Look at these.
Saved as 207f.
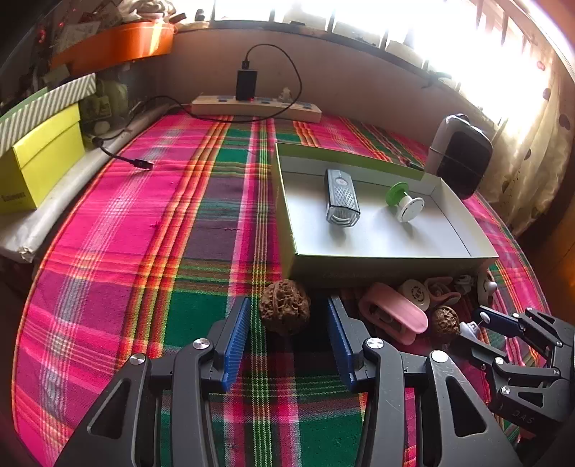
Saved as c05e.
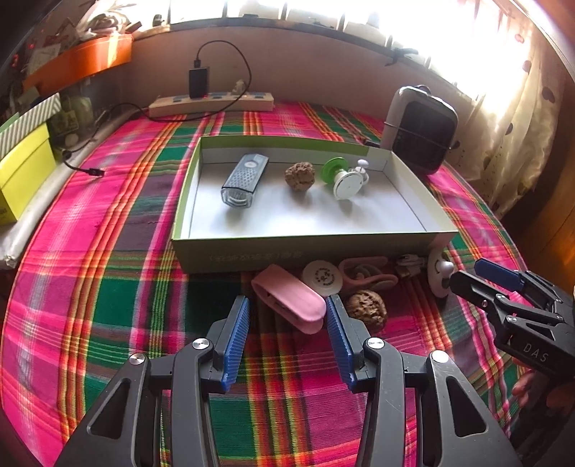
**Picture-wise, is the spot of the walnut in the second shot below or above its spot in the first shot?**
above

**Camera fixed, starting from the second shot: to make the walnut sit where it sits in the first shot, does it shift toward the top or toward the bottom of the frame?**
toward the bottom

